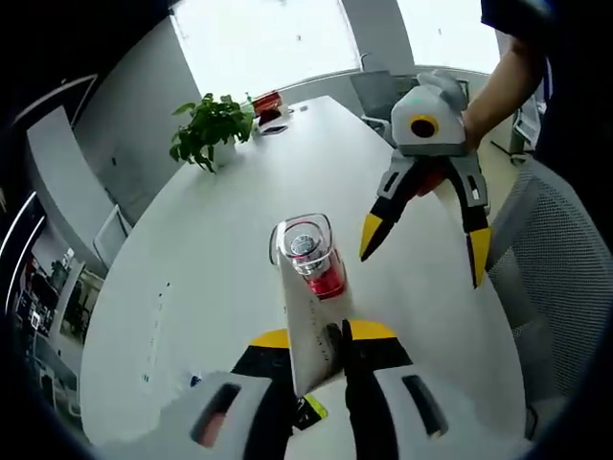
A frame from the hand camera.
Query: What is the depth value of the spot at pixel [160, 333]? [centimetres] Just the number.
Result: 28.3
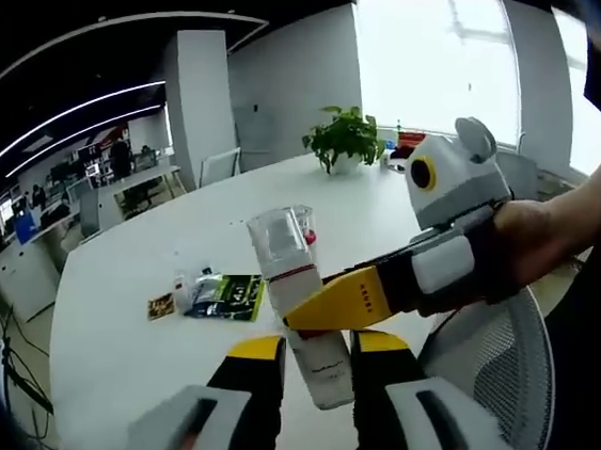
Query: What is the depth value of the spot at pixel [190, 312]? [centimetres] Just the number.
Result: 36.4
